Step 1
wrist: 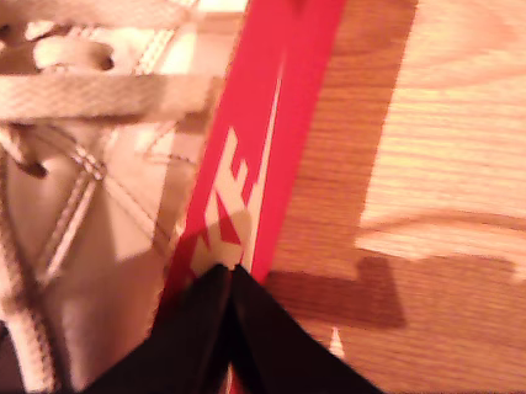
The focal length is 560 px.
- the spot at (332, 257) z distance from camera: 18.4 centimetres
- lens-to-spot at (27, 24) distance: 18.3 centimetres
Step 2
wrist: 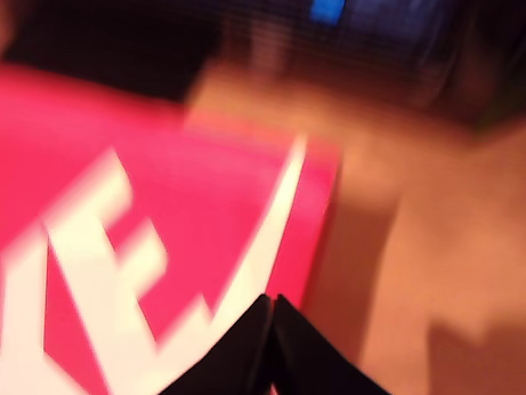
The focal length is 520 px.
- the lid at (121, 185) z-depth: 27.3 centimetres
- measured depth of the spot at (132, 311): 24.0 centimetres
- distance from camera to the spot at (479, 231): 36.9 centimetres
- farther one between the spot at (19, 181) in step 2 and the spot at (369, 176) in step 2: the spot at (369, 176) in step 2
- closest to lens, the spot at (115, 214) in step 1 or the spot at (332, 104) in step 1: the spot at (115, 214) in step 1
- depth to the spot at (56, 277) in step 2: 25.0 centimetres
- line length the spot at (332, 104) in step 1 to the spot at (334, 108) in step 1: 0.2 centimetres
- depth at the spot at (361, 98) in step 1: 19.1 centimetres
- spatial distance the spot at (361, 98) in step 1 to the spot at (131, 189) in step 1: 8.5 centimetres
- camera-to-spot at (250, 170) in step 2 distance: 26.9 centimetres
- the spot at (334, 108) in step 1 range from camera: 19.3 centimetres
